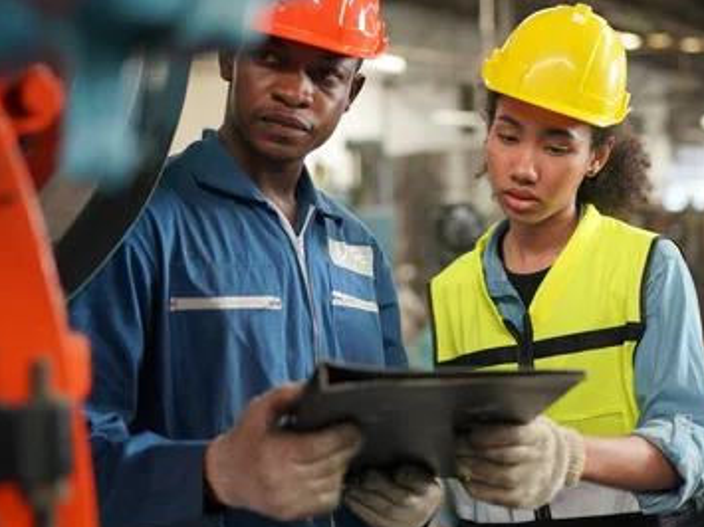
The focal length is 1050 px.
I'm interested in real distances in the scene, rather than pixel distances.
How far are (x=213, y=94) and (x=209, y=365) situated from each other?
6814mm

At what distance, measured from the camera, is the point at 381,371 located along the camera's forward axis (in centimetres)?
102

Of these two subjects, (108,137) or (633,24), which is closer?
(108,137)

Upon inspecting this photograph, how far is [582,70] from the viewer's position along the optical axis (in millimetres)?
1831

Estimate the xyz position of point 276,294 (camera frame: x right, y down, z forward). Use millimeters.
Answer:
(-104, 43, 1475)

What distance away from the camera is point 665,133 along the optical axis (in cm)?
1949

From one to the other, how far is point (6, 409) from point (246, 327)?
32.8 inches

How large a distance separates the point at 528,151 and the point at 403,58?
1193 centimetres

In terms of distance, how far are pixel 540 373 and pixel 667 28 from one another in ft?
44.8

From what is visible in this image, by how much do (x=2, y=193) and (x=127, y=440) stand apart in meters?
0.65

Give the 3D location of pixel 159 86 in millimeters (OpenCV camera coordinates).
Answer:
(-165, -153, 913)

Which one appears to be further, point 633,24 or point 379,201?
point 633,24

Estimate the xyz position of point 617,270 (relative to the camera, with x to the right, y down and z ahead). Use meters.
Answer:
(0.44, 0.01, 1.72)

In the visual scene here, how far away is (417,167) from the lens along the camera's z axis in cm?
1007

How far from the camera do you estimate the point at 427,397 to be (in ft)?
3.33

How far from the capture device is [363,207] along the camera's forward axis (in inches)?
343

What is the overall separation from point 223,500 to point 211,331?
310 mm

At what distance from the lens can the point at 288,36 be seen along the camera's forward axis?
1513mm

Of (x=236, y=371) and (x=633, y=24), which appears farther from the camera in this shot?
(x=633, y=24)

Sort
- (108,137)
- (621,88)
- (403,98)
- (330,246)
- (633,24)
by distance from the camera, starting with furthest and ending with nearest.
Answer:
1. (403,98)
2. (633,24)
3. (621,88)
4. (330,246)
5. (108,137)

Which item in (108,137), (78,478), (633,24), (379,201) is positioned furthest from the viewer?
(633,24)

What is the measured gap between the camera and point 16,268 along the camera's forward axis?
0.63 meters

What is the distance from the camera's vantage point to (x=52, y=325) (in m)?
0.63
